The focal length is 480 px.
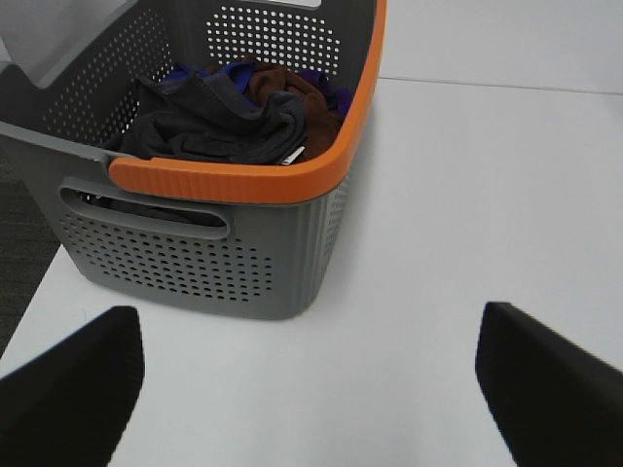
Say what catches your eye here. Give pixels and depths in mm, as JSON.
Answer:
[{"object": "grey perforated basket", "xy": [242, 248], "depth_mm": 346}, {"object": "towel", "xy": [209, 126], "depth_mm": 458}]

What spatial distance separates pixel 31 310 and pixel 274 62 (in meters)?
0.400

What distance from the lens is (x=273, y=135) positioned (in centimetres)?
46.9

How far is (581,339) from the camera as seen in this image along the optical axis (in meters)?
0.435

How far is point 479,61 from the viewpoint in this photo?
0.770 metres

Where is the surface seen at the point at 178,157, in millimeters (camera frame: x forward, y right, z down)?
(446, -121, -51)

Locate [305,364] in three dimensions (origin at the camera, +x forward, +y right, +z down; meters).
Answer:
(0.407, -0.004, 0.129)

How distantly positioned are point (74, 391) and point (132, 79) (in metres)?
0.503

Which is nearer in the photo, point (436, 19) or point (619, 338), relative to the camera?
point (619, 338)

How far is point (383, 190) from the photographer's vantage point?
1.829 ft

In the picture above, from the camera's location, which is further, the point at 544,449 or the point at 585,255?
the point at 585,255

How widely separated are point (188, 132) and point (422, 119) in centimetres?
34.1

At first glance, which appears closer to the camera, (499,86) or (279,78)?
(279,78)

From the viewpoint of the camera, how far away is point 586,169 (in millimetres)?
597

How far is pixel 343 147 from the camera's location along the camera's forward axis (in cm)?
30.1

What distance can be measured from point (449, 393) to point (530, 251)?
0.190 metres

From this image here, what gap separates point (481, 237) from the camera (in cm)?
51.2

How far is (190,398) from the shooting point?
0.385 metres
